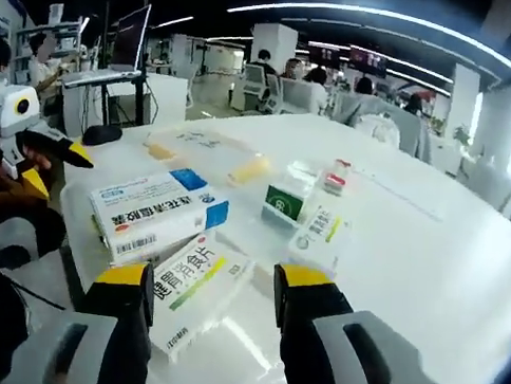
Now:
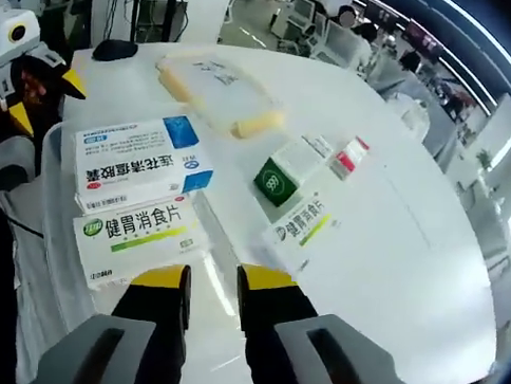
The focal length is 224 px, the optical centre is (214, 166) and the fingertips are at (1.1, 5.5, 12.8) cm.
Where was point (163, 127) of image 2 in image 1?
[172, 178]
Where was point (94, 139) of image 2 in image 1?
[111, 193]
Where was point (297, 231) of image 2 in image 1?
[316, 236]
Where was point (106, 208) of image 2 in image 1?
[136, 253]
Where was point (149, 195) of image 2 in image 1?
[177, 232]
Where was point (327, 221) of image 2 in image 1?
[339, 223]
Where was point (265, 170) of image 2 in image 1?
[270, 198]
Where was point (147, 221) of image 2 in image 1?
[187, 270]
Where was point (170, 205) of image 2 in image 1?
[198, 248]
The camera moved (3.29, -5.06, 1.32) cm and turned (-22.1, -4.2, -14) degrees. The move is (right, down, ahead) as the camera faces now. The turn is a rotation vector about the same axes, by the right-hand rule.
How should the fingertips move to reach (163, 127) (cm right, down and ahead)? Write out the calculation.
In image 1: (172, 178)
Lens distortion: small
Without the rotation = (172, 178) rotated by (22.1, 4.2, 14) degrees = (196, 81)
Shift in y = 81 - 127 = -46 px
Pixels from centre = 81 - 166 = -85 px
Depth = (focal length * move down - pixels from centre * move ahead) / shift = (224 * (-5.06) - (-85) * 1.32) / (-46) = (-1133.44 - (-112.2)) / (-46) = -1021.24 / (-46) = 22.2 cm
Right of the camera: about -5.2 cm
Down from the camera: about -4.0 cm
Offset = (right, down, depth) - fingertips = (-5.2, -4.0, 22.2) - (1.1, 5.5, 12.8) = (-6.3, -9.5, 9.4) cm
Between the fingers? no
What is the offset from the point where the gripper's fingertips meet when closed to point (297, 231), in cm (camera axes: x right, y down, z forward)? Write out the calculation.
In image 1: (316, 236)
Lens distortion: too large to triangulate
Depth by eye: about 22.1 cm
Right of the camera: about 8.9 cm
Down from the camera: about 6.8 cm
Offset = (right, down, depth) - fingertips = (8.9, 6.8, 22.1) - (1.1, 5.5, 12.8) = (7.8, 1.3, 9.3) cm
Between the fingers? no
